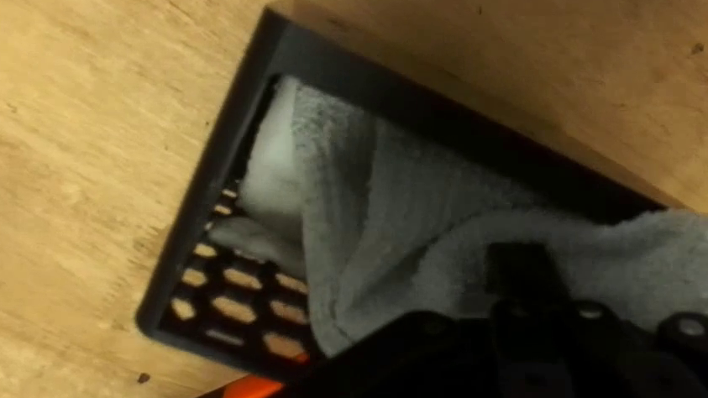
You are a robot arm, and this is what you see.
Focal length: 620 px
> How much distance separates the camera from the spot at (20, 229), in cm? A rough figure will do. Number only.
27
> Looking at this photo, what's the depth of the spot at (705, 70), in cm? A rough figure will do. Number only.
26
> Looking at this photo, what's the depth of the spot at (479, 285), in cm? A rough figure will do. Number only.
16
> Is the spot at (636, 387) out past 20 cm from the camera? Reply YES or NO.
NO
